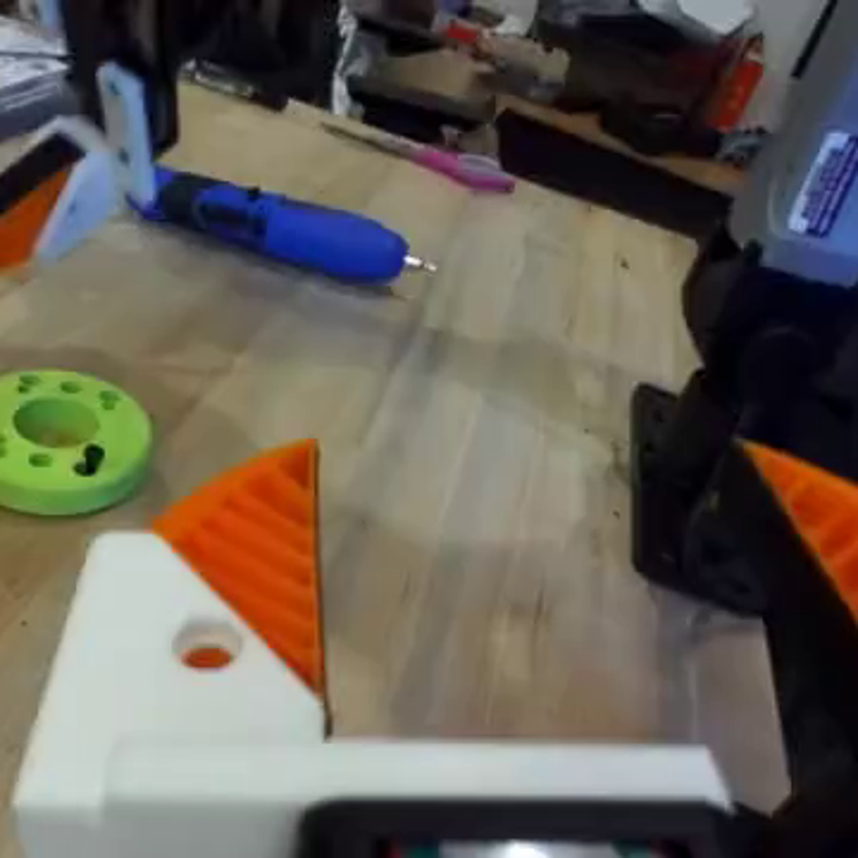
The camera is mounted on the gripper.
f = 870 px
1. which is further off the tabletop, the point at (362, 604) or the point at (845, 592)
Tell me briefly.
It's the point at (845, 592).
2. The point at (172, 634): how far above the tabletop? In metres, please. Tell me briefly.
It's 0.203 m up.
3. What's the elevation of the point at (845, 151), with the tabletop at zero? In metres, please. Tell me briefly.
It's 0.209 m up.
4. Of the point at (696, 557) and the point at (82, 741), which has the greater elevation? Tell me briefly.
The point at (82, 741) is higher.
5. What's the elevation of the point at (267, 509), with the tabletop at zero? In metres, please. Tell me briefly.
It's 0.198 m up.
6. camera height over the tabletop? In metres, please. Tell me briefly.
It's 0.273 m up.
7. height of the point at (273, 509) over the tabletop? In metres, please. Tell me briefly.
Its height is 0.198 m.
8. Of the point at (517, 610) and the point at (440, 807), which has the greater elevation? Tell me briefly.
It's the point at (440, 807).
